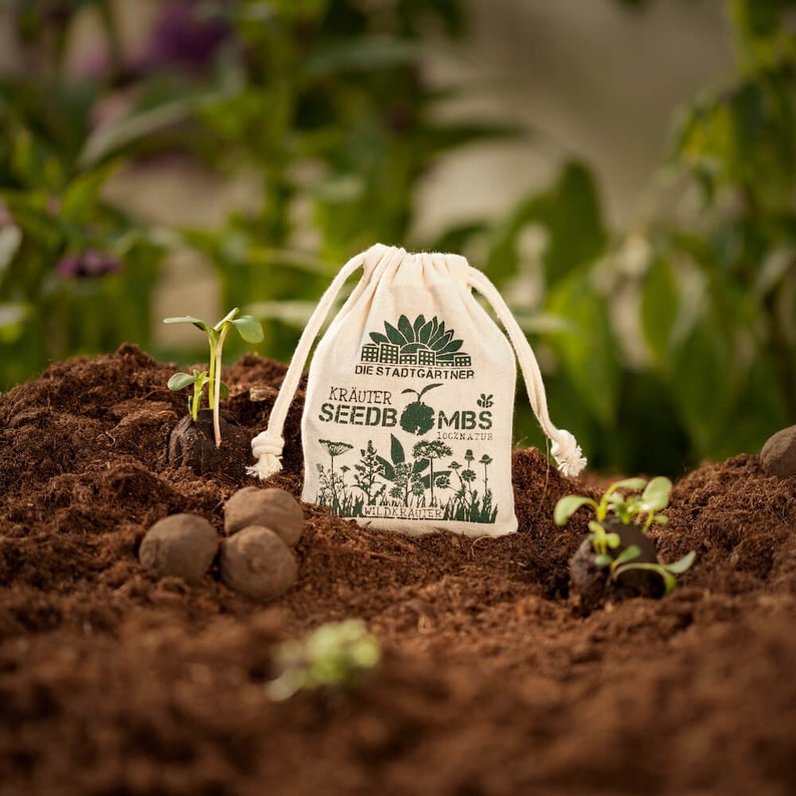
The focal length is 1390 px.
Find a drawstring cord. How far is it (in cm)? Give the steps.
Pixel: (293, 376)
Endpoints: (255, 474), (363, 252)
Apparent size = √((363 - 255)² + (474 - 252)²) = 247 px
Actual size ≈ 9.0 cm
Distance = focal length × actual size / apparent size = 1390 × 9.0 / 247 = 50.6 cm
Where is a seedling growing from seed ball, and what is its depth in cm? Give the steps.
Pixel: (216, 349)
Endpoints: (216, 446), (231, 310)
Apparent size = √((231 - 216)² + (446 - 310)²) = 137 px
Actual size ≈ 5.0 cm
Distance = focal length × actual size / apparent size = 1390 × 5.0 / 137 = 50.7 cm
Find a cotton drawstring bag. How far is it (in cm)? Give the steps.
Pixel: (412, 398)
Endpoints: (397, 248), (424, 530)
Apparent size = √((424 - 397)² + (530 - 248)²) = 283 px
Actual size ≈ 10.5 cm
Distance = focal length × actual size / apparent size = 1390 × 10.5 / 283 = 51.6 cm
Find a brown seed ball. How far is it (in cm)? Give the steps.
Pixel: (265, 512)
Endpoints: (225, 505), (303, 520)
Apparent size = √((303 - 225)² + (520 - 505)²) = 79 px
Actual size ≈ 2.7 cm
Distance = focal length × actual size / apparent size = 1390 × 2.7 / 79 = 47.5 cm
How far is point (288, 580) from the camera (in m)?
0.455
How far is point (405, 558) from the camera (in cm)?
49.0
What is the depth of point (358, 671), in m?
0.378
